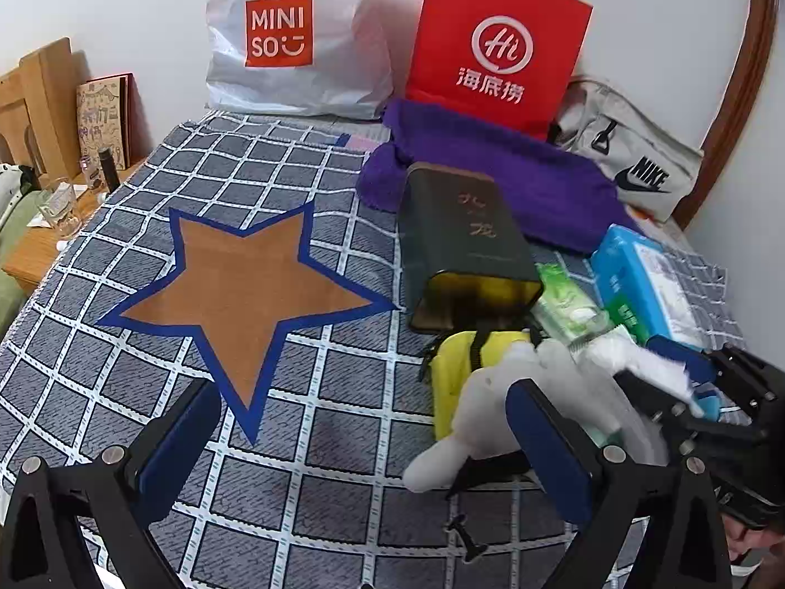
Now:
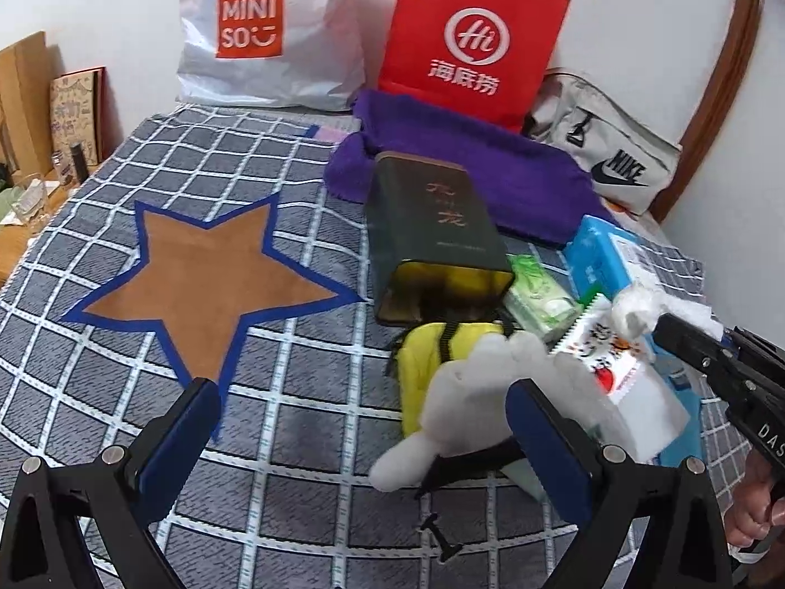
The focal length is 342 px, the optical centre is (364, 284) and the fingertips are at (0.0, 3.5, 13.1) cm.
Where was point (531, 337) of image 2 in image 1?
[557, 345]
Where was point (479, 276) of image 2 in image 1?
[509, 286]
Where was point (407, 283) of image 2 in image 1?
[440, 292]
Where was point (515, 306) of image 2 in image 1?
[542, 315]
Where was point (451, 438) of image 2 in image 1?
[480, 441]
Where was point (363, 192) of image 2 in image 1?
[395, 202]
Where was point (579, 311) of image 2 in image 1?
[603, 320]
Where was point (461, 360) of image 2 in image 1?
[490, 367]
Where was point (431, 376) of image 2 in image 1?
[462, 382]
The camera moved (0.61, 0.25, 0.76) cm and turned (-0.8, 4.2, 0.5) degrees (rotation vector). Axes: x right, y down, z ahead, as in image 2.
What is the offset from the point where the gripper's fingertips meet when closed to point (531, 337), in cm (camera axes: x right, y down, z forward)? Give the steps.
Same point in image 1: (557, 345)
Lens distortion: too large to triangulate
Depth by eye ≈ 15.5 cm
Right of the camera ≈ 8.3 cm
Down from the camera ≈ 2.6 cm
From the fingertips = (right, down, depth) - fingertips = (8.3, 2.6, 15.5) - (0.0, 3.5, 13.1) = (8.3, -0.9, 2.4) cm
Would closing now pinch that exact spot? no
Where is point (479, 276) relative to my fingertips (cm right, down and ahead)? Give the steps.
Same point in image 1: (509, 286)
Lens distortion: small
With the camera's turn undone = (509, 286) rotated by (0.8, -4.2, -0.5) degrees = (480, 280)
Parallax in y = 280 - 276 = 4 px, too small to triangulate
Depth by eye ≈ 19.1 cm
Right of the camera ≈ 6.7 cm
Down from the camera ≈ -0.4 cm
From the fingertips = (right, down, depth) - fingertips = (6.7, -0.4, 19.1) - (0.0, 3.5, 13.1) = (6.7, -3.9, 6.0) cm
Would closing now pinch that exact spot? no
